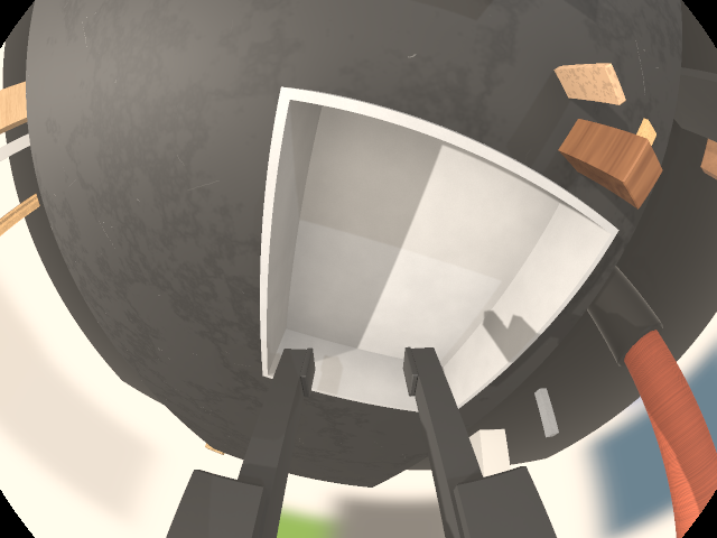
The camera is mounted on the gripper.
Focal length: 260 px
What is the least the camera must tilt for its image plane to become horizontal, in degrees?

approx. 36 degrees

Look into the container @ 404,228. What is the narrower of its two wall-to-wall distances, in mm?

approx. 168 millimetres

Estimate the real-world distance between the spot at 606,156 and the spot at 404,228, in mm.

approx. 135 millimetres

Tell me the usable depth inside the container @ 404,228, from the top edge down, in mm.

approx. 55 millimetres

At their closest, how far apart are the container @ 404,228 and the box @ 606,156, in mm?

approx. 16 millimetres

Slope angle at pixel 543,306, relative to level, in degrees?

approx. 90 degrees

